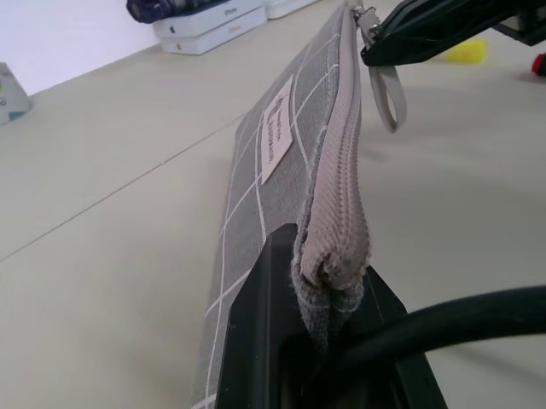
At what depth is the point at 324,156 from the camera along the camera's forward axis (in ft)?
0.260

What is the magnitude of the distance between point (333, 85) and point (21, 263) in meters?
0.232

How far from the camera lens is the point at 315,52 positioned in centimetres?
15.4

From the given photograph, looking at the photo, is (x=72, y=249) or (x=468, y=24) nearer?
(x=468, y=24)

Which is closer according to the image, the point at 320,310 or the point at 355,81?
the point at 320,310

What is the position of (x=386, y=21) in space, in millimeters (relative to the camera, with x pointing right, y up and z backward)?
(58, 94, -170)

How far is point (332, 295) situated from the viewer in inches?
2.38

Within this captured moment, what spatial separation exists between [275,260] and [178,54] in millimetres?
561

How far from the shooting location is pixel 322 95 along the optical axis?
12.8 centimetres

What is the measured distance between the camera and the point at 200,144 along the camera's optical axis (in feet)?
1.009

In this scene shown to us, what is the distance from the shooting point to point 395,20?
6.55 inches

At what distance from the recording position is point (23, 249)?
0.773ft

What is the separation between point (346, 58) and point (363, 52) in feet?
0.199

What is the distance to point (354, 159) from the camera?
0.078 meters

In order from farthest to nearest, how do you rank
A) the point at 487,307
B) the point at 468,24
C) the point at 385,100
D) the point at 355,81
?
1. the point at 385,100
2. the point at 468,24
3. the point at 355,81
4. the point at 487,307

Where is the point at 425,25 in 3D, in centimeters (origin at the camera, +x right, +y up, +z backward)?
(7.3, 8.6, -15.9)

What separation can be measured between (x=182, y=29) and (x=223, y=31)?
0.223 ft

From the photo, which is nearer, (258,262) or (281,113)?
(258,262)

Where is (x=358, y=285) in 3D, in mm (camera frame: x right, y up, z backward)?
(16, -15, -62)

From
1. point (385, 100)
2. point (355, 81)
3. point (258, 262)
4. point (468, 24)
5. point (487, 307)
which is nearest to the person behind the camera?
point (487, 307)

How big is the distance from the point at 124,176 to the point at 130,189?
23 millimetres

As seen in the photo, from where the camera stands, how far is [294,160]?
12.9 cm
